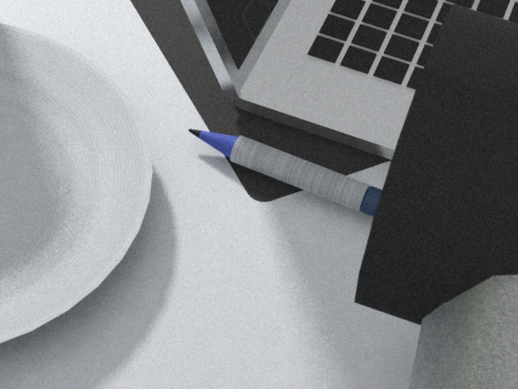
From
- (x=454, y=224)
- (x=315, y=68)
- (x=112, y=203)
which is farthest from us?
(x=315, y=68)

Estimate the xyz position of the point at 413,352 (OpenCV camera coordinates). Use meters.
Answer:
(0.072, 0.074, 0.597)

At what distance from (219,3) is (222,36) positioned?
0.017 m

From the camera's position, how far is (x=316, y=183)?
0.642 m

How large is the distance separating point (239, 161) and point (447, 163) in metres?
0.364

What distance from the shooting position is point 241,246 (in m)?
0.628

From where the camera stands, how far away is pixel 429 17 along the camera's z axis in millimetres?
724

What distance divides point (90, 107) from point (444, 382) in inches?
15.60

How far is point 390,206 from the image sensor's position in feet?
0.979

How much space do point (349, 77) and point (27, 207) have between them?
0.187m

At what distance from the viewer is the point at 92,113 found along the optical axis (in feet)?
2.163

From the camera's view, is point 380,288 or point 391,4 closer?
point 380,288

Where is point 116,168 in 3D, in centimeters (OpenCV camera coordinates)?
(-7.1, -1.3, 63.6)

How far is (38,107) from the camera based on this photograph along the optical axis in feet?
2.187

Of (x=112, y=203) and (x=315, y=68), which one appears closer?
(x=112, y=203)

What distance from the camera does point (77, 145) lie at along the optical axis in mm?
651

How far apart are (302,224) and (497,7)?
7.58 inches

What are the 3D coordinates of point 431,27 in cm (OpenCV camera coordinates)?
(9.7, -9.4, 72.0)

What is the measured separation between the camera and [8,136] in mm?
657

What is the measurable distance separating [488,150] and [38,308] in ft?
1.078

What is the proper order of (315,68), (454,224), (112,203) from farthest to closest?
(315,68)
(112,203)
(454,224)

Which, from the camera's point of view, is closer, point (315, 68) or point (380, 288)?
point (380, 288)

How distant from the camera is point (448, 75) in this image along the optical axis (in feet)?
0.981
